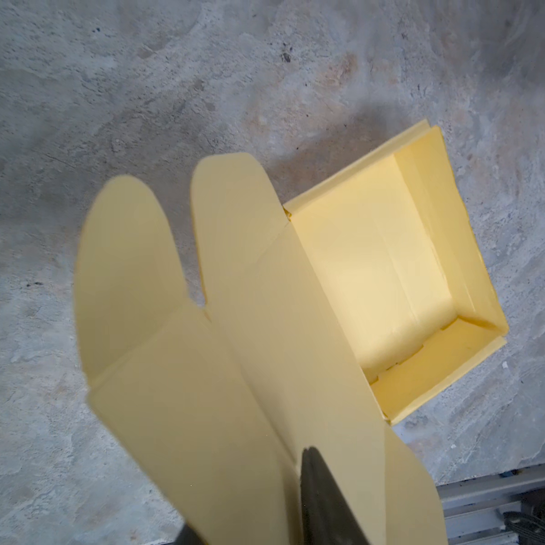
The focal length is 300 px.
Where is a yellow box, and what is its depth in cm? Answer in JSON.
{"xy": [382, 222], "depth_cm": 22.7}
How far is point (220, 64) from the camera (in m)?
0.20
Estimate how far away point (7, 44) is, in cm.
17.2
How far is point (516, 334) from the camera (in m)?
0.28
